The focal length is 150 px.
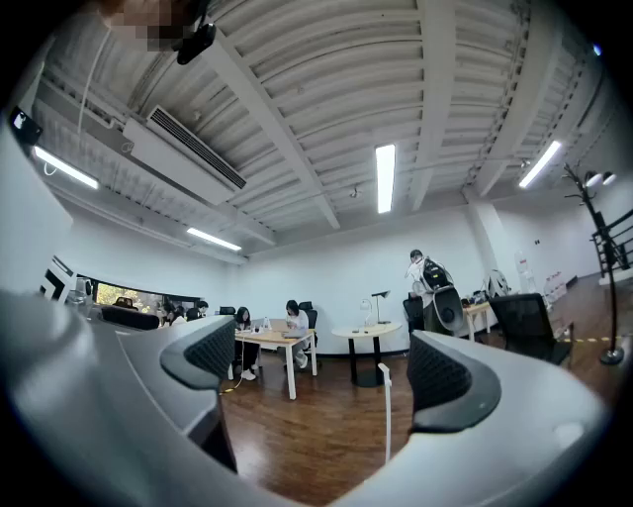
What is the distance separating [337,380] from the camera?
1662 millimetres

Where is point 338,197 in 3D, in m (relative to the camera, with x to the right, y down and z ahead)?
(0.397, -0.982, 2.638)

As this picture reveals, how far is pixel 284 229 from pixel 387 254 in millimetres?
2413

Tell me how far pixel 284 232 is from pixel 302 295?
159.7 cm

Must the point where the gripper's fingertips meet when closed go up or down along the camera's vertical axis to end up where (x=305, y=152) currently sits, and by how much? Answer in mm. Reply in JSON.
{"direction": "up", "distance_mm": 1294}

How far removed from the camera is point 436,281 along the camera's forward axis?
137.6 centimetres

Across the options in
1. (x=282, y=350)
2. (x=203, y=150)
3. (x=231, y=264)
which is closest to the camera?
(x=203, y=150)

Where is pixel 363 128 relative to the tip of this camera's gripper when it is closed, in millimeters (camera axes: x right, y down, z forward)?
(546, -1481, 1302)

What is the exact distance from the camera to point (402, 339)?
7.227ft

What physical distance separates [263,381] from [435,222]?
4.078 m

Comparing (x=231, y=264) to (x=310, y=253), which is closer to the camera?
(x=310, y=253)

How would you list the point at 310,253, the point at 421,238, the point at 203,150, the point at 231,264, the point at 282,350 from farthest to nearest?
the point at 231,264
the point at 310,253
the point at 421,238
the point at 282,350
the point at 203,150

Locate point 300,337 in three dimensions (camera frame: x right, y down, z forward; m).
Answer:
(-0.203, 1.033, 1.638)

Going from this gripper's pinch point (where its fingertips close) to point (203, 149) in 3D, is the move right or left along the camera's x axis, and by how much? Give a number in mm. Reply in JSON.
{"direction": "left", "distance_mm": 1194}

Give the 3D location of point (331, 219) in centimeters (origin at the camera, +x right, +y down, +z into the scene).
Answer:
(27.9, -60.0, 278.4)

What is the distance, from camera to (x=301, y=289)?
10.348 feet

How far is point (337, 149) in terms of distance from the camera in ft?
5.573

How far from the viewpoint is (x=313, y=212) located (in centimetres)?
304.0

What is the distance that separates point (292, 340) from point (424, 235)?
290.3cm

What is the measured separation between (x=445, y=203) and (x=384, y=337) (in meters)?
2.925

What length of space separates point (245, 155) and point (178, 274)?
10.551 ft

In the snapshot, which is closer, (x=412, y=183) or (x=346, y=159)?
(x=346, y=159)

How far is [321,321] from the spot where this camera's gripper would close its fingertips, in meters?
3.027

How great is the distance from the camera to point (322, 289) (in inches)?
117.42

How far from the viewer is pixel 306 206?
9.279 ft

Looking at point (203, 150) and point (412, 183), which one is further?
point (412, 183)

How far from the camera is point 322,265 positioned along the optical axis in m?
3.119
